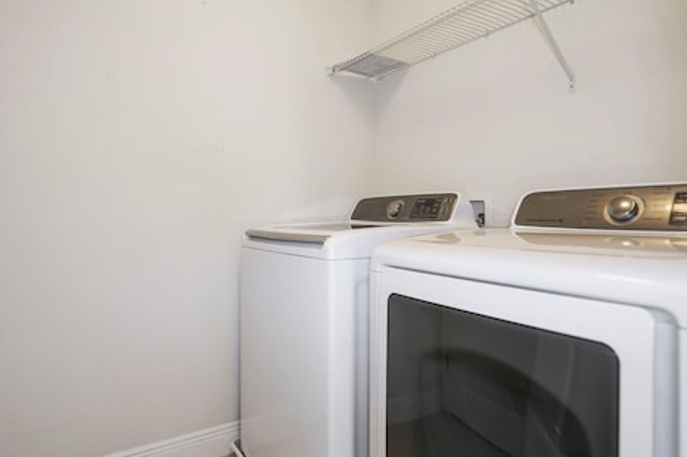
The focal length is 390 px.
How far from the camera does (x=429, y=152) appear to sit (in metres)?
1.87

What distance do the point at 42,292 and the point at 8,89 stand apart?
69 cm

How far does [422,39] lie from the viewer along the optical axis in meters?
1.76

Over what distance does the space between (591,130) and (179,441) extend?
1891 millimetres

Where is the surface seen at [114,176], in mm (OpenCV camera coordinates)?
(-863, -194, 1411)

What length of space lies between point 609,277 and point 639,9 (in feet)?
3.56

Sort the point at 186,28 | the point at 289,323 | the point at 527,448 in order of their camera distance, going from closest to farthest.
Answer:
the point at 527,448 < the point at 289,323 < the point at 186,28

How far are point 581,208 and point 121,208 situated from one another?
1.53 m

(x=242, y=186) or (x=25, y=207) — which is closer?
(x=25, y=207)

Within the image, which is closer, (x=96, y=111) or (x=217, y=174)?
(x=96, y=111)

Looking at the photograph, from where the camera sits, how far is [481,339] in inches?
30.0

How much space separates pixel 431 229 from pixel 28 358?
4.75 ft

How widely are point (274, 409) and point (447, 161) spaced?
124 cm

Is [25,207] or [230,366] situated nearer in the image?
[25,207]

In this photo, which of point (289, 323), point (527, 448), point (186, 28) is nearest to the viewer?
point (527, 448)

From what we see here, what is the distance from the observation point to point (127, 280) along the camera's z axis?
4.72 feet

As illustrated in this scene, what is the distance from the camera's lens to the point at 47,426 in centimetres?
127

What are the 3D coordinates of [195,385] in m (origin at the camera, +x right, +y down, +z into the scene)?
(-0.63, 0.67, 1.59)

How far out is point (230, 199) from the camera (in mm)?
1688

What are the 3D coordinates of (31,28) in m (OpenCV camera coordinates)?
(-1.05, -0.67, 1.27)

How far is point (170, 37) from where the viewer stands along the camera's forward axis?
5.08 feet

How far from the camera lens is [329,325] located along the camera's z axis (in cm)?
106

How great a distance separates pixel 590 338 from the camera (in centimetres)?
60
